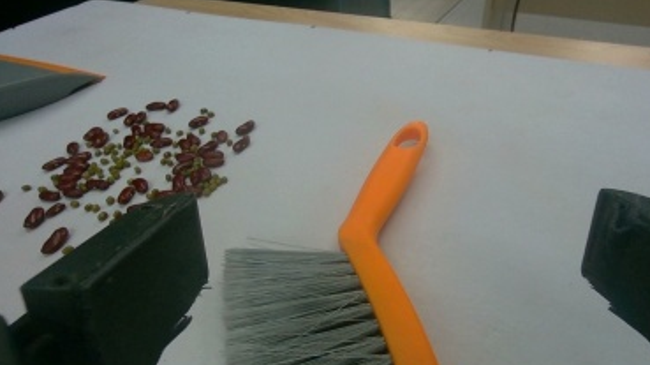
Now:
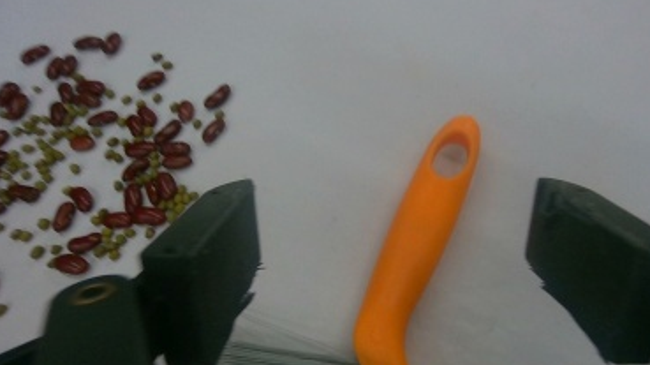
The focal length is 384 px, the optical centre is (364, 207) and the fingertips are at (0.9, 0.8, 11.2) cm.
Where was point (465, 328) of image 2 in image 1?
[425, 242]
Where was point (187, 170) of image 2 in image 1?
[219, 167]
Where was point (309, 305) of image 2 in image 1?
[306, 233]
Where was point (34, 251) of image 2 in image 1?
[100, 215]
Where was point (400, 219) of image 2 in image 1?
[374, 172]
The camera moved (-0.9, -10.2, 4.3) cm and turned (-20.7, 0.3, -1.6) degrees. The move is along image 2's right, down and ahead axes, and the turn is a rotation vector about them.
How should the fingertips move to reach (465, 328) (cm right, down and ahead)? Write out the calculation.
In image 1: (425, 242)
Lens distortion: small
Without the rotation = (425, 242) rotated by (20.7, -0.3, 1.6) degrees = (426, 102)
Shift in y = 102 - 328 = -226 px
Pixels from centre = 102 - 207 = -105 px
Depth = (focal length * move down - pixels from centre * move ahead) / shift = (384 * (-10.2) - (-105) * 4.3) / (-226) = (-3916.8 - (-451.5)) / (-226) = -3465.3 / (-226) = 15.3 cm
Right of the camera = (x - centre x) * depth / focal length = (465 - 364) * 15.3 / 384 = 4.0 cm
Down from the camera = (y - centre y) * depth / focal length = (328 - 207) * 15.3 / 384 = 4.8 cm
From the fingertips = (right, down, depth) - fingertips = (4.0, 4.8, 15.3) - (0.9, 0.8, 11.2) = (3.1, 4.0, 4.1) cm
Between the fingers? no
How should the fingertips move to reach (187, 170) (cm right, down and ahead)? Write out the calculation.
In image 1: (219, 167)
Lens distortion: small
Without the rotation = (219, 167) rotated by (20.7, -0.3, 1.6) degrees = (203, 9)
Shift in y = 9 - 170 = -161 px
Pixels from centre = 9 - 207 = -198 px
Depth = (focal length * move down - pixels from centre * move ahead) / shift = (384 * (-10.2) - (-198) * 4.3) / (-161) = (-3916.8 - (-851.4)) / (-161) = -3065.4 / (-161) = 19.0 cm
Right of the camera = (x - centre x) * depth / focal length = (187 - 364) * 19.0 / 384 = -8.8 cm
Down from the camera = (y - centre y) * depth / focal length = (170 - 207) * 19.0 / 384 = -1.8 cm
From the fingertips = (right, down, depth) - fingertips = (-8.8, -1.8, 19.0) - (0.9, 0.8, 11.2) = (-9.7, -2.6, 7.8) cm
Between the fingers? no
